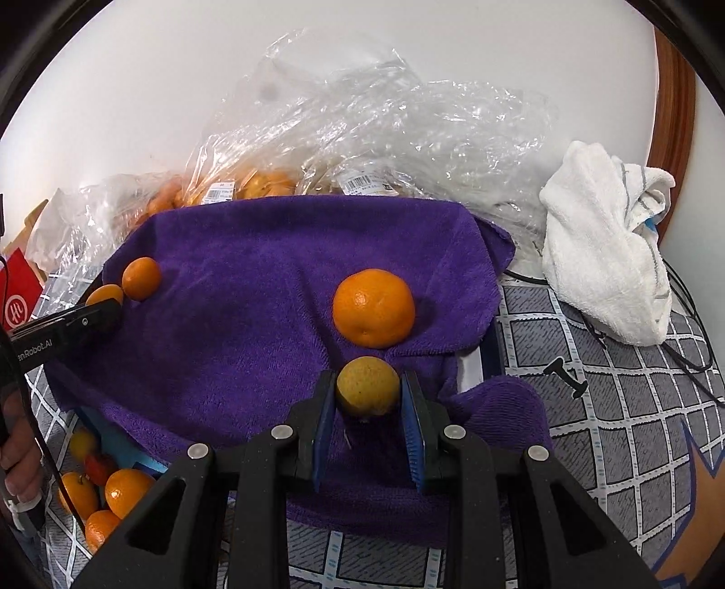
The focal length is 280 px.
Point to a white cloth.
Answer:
(607, 244)

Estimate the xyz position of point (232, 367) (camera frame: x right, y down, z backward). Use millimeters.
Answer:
(-79, 34, -146)

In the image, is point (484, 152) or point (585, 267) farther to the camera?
point (484, 152)

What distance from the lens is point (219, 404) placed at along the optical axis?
5.10 inches

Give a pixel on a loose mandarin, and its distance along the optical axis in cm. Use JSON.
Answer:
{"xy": [374, 307], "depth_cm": 13.0}

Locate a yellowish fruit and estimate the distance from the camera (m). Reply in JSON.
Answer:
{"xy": [368, 384], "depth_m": 0.104}

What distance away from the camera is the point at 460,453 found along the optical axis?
6.6 centimetres

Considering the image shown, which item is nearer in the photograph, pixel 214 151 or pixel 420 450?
pixel 420 450

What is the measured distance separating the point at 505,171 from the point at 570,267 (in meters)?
0.155

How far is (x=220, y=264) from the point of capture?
0.700 ft

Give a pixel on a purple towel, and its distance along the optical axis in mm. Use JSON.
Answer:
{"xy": [253, 298], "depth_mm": 183}

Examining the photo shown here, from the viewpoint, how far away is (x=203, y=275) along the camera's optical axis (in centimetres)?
20.5

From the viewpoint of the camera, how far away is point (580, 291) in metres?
0.146

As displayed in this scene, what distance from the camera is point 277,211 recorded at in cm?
22.3

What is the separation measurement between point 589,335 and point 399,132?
0.860 feet

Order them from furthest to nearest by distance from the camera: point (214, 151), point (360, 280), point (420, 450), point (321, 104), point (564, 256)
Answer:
point (214, 151), point (321, 104), point (564, 256), point (360, 280), point (420, 450)

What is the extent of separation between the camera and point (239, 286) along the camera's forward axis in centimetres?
19.3

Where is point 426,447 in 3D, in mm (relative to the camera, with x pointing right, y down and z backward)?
(16, 38, -70)

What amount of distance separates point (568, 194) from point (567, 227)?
0.035 metres

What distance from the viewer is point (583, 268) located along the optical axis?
14.5cm

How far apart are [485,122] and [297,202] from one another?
0.695 feet
